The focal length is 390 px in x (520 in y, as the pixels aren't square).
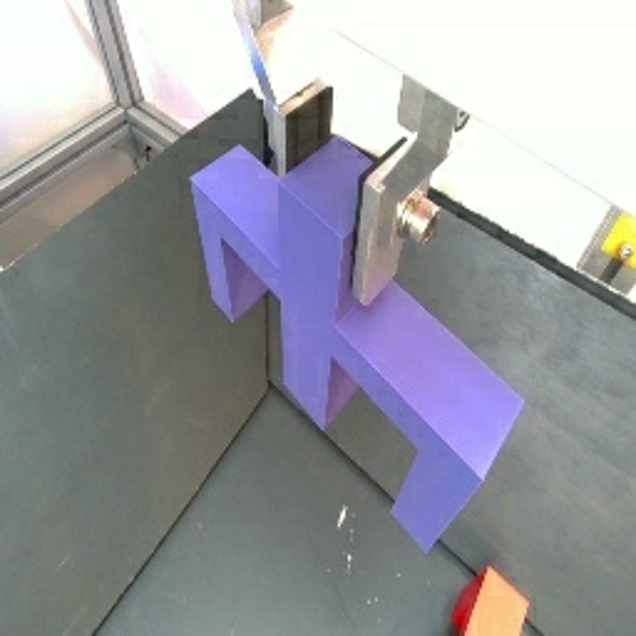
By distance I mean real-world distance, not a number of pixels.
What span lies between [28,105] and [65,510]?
54.7 cm

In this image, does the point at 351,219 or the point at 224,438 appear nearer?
the point at 351,219

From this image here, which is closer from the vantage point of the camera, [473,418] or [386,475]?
[473,418]

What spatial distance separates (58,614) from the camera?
0.963ft

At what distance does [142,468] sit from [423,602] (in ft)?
0.842

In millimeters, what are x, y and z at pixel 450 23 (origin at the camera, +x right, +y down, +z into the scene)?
(25, -39, 68)

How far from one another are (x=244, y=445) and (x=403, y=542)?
16.8cm

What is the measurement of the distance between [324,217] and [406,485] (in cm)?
9.4

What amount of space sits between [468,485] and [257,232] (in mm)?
115

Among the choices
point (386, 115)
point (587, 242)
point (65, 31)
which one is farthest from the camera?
point (65, 31)

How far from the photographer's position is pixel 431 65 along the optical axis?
7.5cm

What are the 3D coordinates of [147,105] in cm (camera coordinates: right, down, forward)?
(-29.6, -29.4, 70.3)

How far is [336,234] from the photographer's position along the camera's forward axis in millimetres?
127

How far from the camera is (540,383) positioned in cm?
31.5

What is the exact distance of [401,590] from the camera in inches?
13.19

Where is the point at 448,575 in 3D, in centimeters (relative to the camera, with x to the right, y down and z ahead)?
(12.2, 16.9, 34.2)

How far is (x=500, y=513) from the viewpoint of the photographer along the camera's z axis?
1.073 feet

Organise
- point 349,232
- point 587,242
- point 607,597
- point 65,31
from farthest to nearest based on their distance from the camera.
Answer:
point 65,31, point 587,242, point 607,597, point 349,232

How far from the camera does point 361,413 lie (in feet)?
1.235

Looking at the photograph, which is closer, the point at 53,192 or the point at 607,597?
the point at 607,597

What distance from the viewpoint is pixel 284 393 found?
0.417 m

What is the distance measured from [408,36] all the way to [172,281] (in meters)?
0.319

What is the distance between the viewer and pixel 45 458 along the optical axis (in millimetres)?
292
